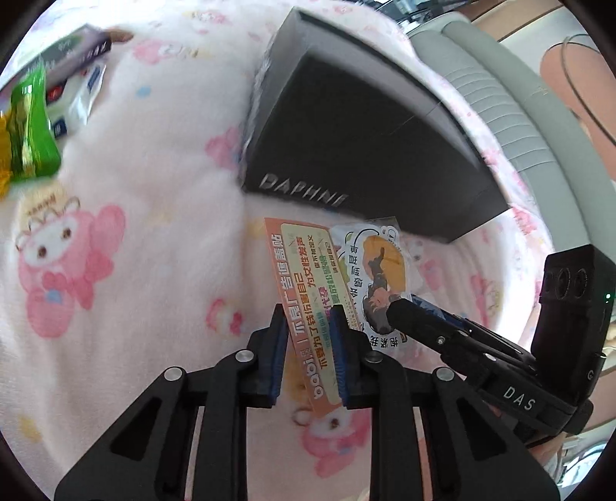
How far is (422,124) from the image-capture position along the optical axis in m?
0.129

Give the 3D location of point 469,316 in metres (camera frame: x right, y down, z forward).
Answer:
(0.223, 0.090, 0.258)

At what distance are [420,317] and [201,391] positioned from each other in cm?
12.5

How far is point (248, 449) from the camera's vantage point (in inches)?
3.74

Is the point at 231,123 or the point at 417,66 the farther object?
the point at 417,66

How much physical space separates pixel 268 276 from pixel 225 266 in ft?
0.090

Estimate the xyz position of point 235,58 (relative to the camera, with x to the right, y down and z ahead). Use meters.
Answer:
(-0.090, -0.245, 0.218)

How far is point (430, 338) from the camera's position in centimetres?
12.1

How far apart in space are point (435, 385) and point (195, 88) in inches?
10.52

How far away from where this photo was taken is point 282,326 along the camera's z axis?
10.5 cm

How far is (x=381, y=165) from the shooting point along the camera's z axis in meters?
0.165

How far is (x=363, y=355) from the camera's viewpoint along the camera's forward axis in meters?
0.080

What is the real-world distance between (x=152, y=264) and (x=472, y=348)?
17.8cm

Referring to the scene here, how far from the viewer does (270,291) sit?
5.62 inches

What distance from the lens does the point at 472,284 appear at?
10.90 inches

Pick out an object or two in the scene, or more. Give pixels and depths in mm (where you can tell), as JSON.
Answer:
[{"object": "clear sleeve", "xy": [375, 278]}, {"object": "black DAPHNE box", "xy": [366, 147], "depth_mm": 147}, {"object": "orange card", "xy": [308, 293], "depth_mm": 133}]

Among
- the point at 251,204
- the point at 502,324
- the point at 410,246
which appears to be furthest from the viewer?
the point at 502,324

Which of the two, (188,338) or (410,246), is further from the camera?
(410,246)
